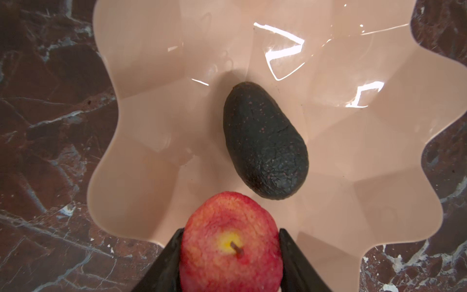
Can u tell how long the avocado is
~82 mm

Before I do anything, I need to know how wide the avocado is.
~49 mm

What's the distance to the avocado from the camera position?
~110 mm

